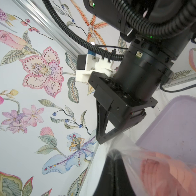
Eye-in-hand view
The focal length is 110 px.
the point at (167, 65) depth (metres) = 0.099
the point at (133, 45) depth from viewpoint (metres) = 0.112
camera-to-point at (5, 71) distance (metres) = 0.377
the point at (81, 112) depth value (metres) = 0.471
the point at (91, 173) observed depth (metres) = 0.373
